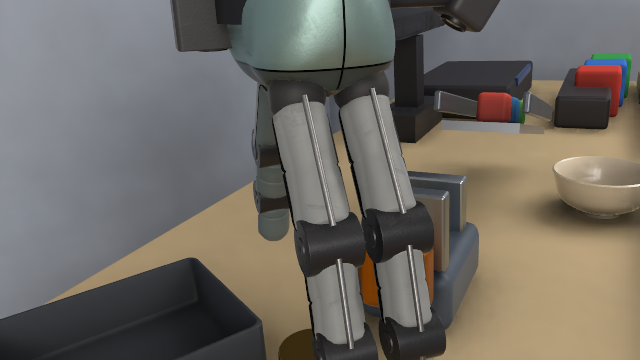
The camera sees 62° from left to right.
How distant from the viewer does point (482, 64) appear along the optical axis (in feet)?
4.38

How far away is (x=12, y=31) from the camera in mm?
865

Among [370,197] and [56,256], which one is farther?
[56,256]

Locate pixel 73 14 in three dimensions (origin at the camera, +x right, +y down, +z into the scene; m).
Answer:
(-0.440, -0.295, 0.960)

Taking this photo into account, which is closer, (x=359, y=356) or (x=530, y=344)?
(x=359, y=356)

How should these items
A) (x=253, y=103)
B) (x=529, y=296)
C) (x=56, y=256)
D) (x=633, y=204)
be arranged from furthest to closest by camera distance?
1. (x=253, y=103)
2. (x=56, y=256)
3. (x=633, y=204)
4. (x=529, y=296)

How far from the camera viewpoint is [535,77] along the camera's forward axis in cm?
155.9

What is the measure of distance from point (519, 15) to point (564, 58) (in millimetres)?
175

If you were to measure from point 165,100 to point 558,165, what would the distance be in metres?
0.83

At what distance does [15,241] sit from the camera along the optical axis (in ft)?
2.96

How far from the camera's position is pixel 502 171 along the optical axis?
2.612 feet

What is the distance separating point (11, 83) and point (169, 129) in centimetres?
37.1

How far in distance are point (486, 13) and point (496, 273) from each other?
36.6 cm

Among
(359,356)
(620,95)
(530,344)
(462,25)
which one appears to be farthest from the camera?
(620,95)

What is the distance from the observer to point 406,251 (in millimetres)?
166

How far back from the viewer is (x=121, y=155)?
108.6 cm

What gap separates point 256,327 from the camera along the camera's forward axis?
38.2 cm

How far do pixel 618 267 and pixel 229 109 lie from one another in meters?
1.05

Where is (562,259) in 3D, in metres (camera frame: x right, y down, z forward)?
(0.243, 0.080, 0.540)

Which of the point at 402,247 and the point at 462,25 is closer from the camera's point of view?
the point at 402,247

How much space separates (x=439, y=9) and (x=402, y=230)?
3.93 inches

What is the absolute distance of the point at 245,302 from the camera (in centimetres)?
50.7

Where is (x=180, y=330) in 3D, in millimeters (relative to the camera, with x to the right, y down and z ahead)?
(-120, 129, 462)
